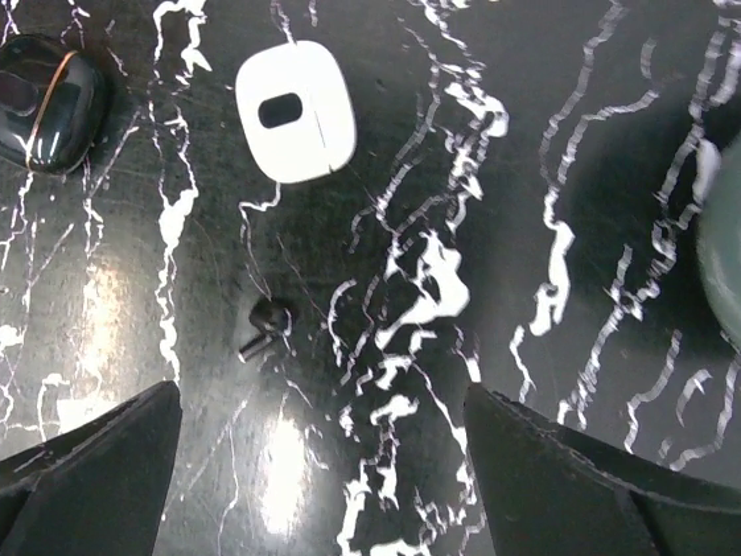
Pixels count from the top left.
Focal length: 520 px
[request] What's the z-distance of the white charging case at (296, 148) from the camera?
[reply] It's about 21.0 centimetres away.
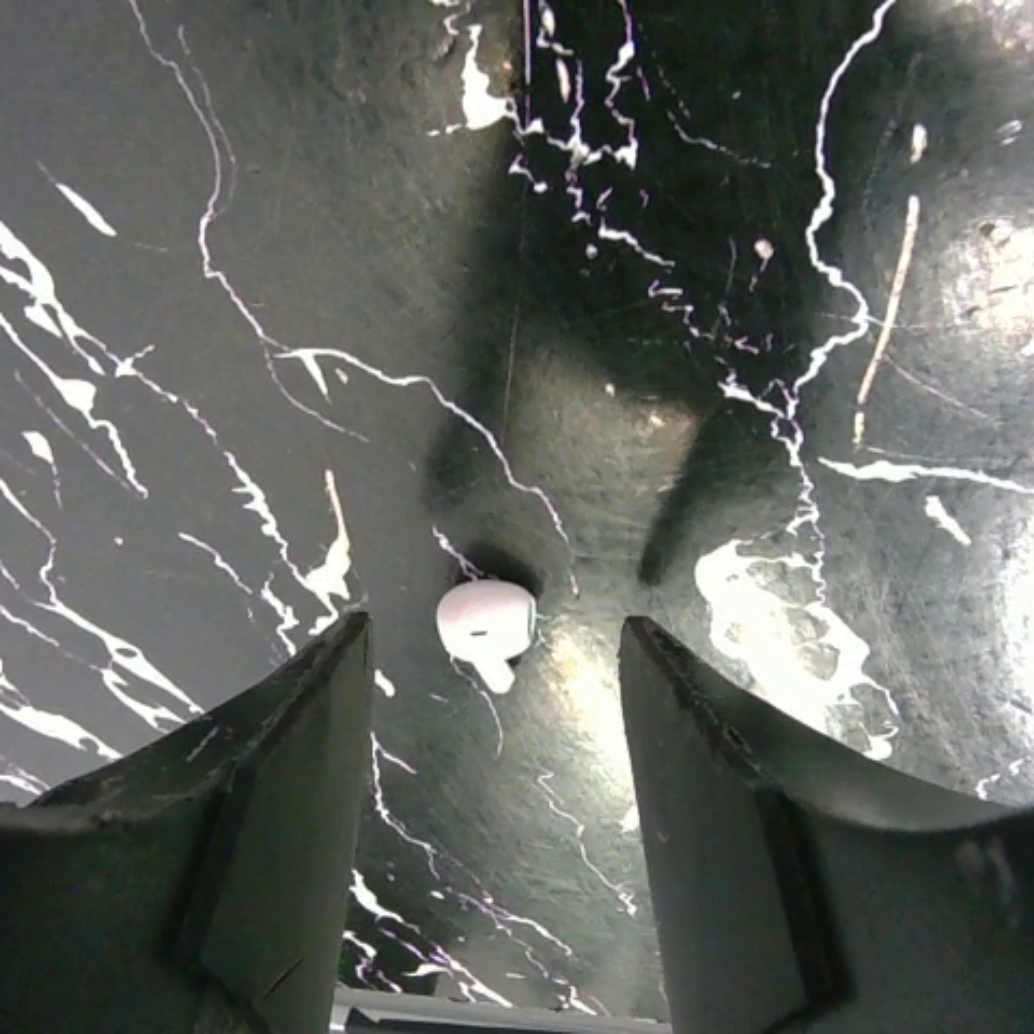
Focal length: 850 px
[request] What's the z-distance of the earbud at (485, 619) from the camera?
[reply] It's about 15.3 centimetres away.
